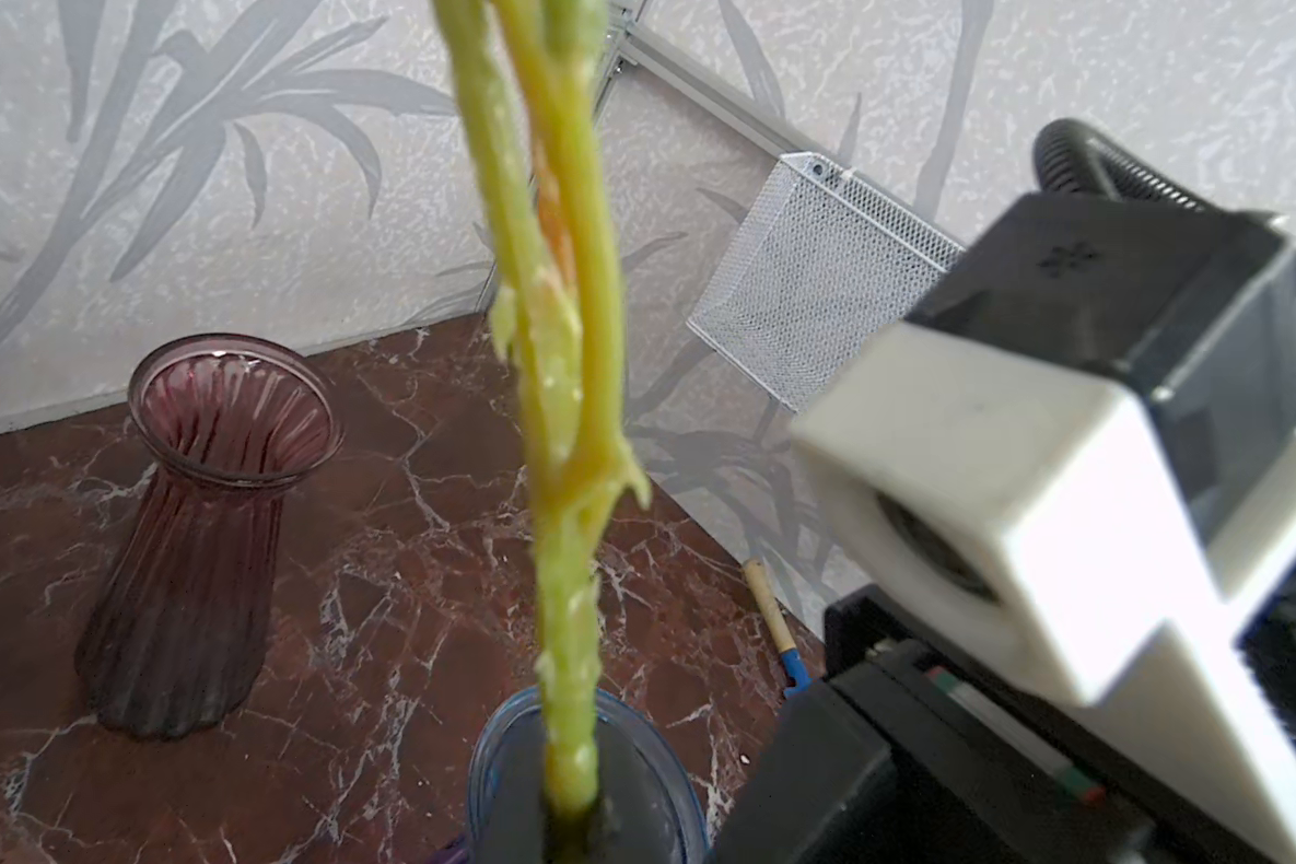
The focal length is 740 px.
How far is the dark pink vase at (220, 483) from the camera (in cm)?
40.1
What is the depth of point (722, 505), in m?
0.850
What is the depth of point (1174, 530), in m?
0.069
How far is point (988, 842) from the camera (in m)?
0.108
